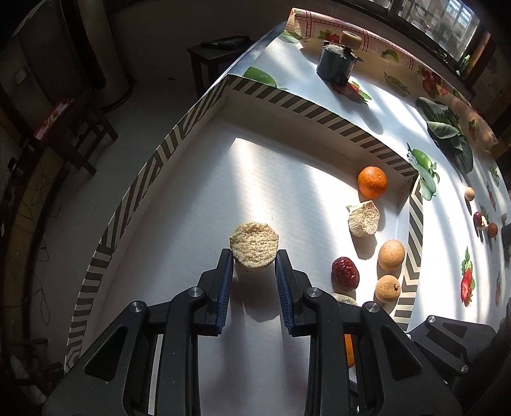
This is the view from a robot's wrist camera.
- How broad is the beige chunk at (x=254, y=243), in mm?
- 29 mm or so.
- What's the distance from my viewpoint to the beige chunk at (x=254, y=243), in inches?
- It's about 4.5 in away.
